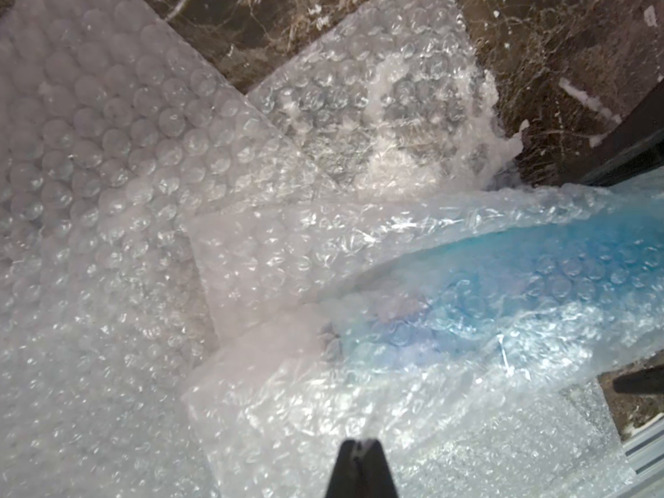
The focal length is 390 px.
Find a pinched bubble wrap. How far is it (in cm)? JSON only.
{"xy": [382, 100], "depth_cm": 17.7}
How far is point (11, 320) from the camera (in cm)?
16.2
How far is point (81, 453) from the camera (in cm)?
19.2
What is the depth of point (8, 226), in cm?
15.3
